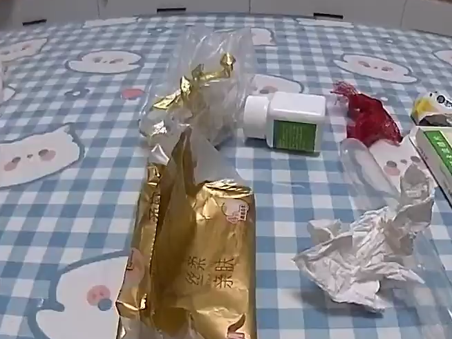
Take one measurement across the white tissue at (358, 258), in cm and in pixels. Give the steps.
Real size ≈ 7.8 cm
Opposite edges: (315, 283), (430, 219)
Size in the image = √((430 − 315)² + (283 − 219)²) = 132 px
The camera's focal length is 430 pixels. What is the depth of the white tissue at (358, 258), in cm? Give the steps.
Distance from the camera = focal length × real size / size in the image = 430 × 7.8 / 132 = 25.4 cm
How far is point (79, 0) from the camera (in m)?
1.293
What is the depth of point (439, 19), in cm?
138.5
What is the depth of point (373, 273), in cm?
25.5
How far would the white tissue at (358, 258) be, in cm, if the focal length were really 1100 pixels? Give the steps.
Distance from the camera = focal length × real size / size in the image = 1100 × 7.8 / 132 = 65.0 cm
